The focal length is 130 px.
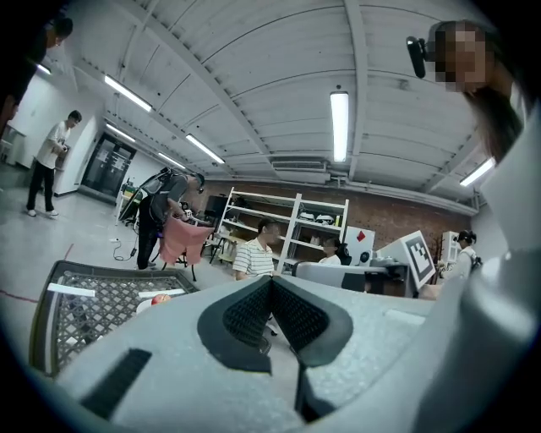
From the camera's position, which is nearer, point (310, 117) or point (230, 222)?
point (310, 117)

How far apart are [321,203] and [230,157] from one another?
298.1 cm

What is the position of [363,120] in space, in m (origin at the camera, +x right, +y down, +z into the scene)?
(1.242, -1.236, 1.249)

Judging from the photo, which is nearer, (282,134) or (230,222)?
(282,134)

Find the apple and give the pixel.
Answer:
[161, 298]

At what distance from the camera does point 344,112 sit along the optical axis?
3.712 feet

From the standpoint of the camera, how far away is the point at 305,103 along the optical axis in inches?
60.10

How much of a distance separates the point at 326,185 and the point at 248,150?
2.246 metres

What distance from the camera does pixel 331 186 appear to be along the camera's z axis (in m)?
3.034

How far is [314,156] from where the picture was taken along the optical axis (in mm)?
2693

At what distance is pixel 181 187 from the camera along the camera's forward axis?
1.339 metres

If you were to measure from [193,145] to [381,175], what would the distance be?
197.87 inches

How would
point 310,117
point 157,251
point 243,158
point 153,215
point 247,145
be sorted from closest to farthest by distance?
point 153,215
point 310,117
point 157,251
point 247,145
point 243,158

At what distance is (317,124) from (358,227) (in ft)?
7.777

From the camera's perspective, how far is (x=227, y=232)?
3.376 meters

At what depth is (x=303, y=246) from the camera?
298.7 centimetres

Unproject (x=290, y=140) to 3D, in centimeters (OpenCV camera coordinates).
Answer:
(41.0, -151.3, 244.6)

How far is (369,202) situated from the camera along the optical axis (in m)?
2.657
